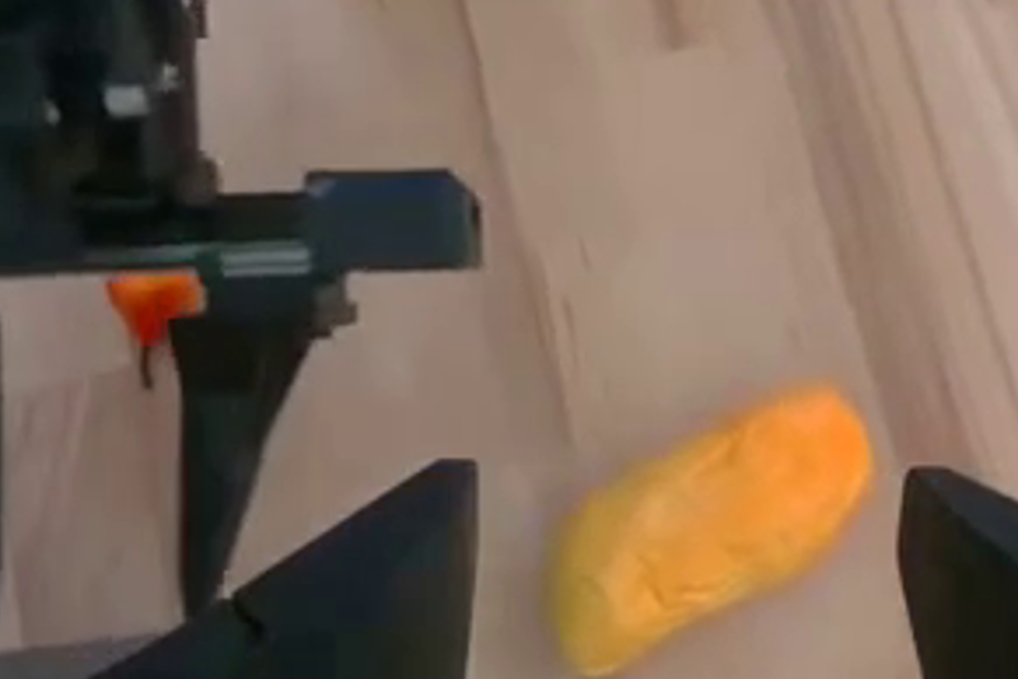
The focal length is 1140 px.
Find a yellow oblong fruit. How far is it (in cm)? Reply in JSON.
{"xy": [711, 526], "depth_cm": 34.4}
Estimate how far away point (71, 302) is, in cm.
38.9
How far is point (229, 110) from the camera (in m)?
0.412
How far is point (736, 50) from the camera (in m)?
0.438
